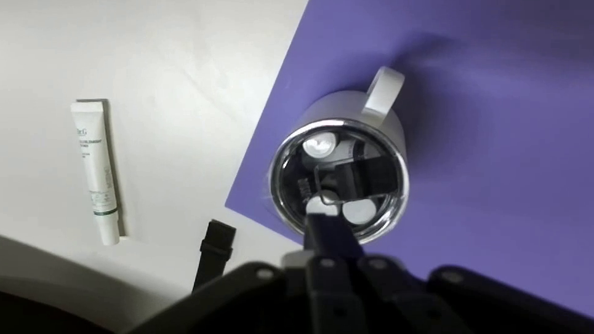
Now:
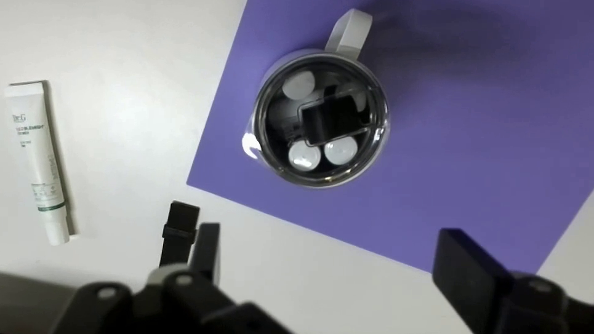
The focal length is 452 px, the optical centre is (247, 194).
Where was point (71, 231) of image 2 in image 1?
[121, 233]
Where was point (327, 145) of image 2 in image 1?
[345, 204]
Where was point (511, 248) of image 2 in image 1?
hidden
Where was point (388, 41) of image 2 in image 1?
[438, 90]
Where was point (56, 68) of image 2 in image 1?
[116, 89]
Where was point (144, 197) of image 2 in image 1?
[186, 212]
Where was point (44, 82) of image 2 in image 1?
[104, 101]
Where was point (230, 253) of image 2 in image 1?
hidden
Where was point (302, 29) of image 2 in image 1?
[347, 71]
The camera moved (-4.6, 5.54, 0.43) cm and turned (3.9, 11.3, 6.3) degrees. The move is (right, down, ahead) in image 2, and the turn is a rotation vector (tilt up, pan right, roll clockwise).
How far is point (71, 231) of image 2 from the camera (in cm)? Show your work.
Same point in image 1: (121, 233)
Lens distortion: small
With the camera's turn undone = (121, 233) rotated by (-3.9, -11.3, -6.3) degrees = (24, 289)
Disparity in y = 289 - 231 = 58 px
Pixels from centre = 289 - 194 = 95 px
Depth = (focal length · move down - pixels from centre · move ahead) / disparity = (452 · 5.54 - 95 · 0.43) / 58 = (2504.08 - 40.85) / 58 = 2463.23 / 58 = 42.5 cm
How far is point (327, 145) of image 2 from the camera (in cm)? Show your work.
Same point in image 1: (345, 204)
Lens distortion: small
With the camera's turn undone = (345, 204) rotated by (-3.9, -11.3, -6.3) degrees = (257, 229)
Disparity in y = 229 - 145 = 84 px
Pixels from centre = 229 - 194 = 35 px
Depth = (focal length · move down - pixels from centre · move ahead) / disparity = (452 · 5.54 - 35 · 0.43) / 84 = (2504.08 - 15.05) / 84 = 2489.03 / 84 = 29.6 cm
